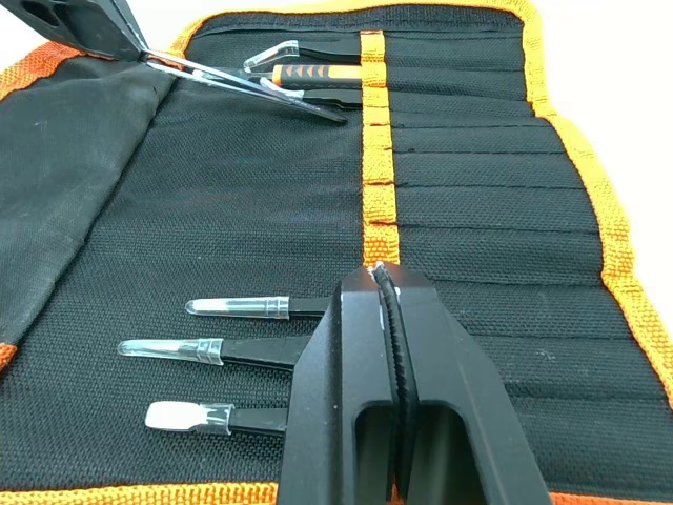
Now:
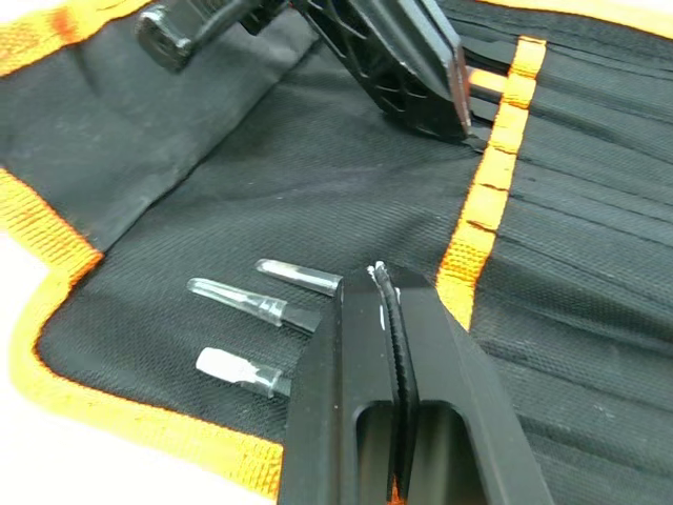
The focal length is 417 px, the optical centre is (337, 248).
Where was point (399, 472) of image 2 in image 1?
on the gripper
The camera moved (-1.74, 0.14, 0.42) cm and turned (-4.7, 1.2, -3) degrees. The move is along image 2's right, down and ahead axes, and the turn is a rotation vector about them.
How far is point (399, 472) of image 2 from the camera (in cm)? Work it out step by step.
Same point in image 1: it moves with the camera, so can't triangulate
Depth by eye ≈ 6.2 cm
